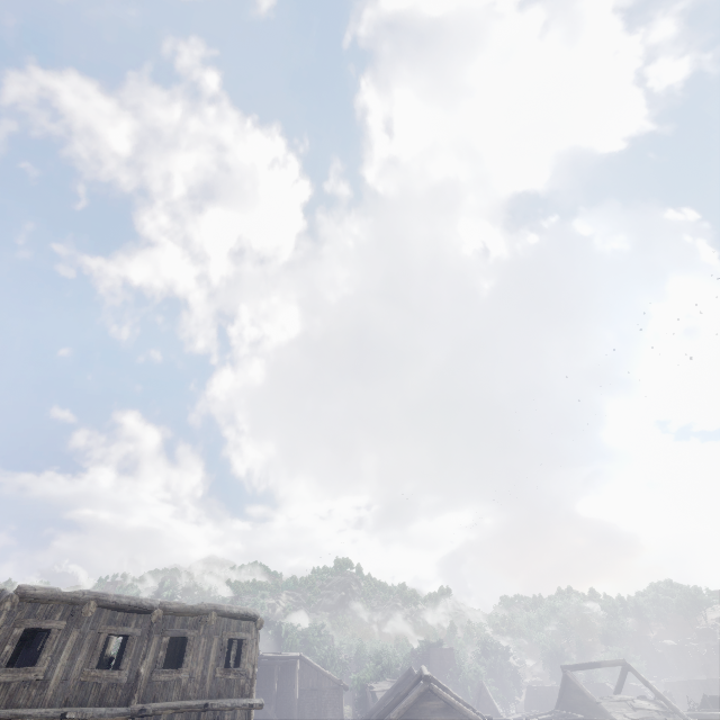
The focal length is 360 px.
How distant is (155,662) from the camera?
41.4 ft

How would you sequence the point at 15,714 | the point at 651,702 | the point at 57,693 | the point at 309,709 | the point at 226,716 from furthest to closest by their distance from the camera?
the point at 309,709, the point at 651,702, the point at 226,716, the point at 57,693, the point at 15,714

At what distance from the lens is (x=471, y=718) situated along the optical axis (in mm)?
19078

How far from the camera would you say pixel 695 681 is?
167 ft

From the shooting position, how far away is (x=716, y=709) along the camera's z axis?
27297 millimetres

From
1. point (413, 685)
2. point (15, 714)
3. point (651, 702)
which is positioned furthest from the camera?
point (651, 702)

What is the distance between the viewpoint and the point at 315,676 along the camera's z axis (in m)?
41.5

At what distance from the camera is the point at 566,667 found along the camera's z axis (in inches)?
1104

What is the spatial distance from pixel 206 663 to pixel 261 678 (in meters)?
37.2

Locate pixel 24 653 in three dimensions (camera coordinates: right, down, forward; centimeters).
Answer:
(-1401, 1223, 1502)

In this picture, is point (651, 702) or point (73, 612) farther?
point (651, 702)

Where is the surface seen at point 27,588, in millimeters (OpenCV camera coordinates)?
(-10468, 7209, 11336)

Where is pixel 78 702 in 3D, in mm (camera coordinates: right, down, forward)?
(-8507, 10341, 10867)

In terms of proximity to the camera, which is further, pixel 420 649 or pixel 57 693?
pixel 420 649

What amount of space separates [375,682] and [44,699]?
45.3 metres

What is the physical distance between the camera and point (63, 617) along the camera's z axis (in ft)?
38.1

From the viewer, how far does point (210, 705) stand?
12781 mm

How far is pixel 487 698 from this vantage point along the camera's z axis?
42.3 metres

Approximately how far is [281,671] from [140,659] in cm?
3883

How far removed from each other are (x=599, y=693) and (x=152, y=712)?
73.0 metres

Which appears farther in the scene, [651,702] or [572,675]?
[572,675]

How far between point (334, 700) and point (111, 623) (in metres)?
40.7

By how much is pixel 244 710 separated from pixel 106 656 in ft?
20.6
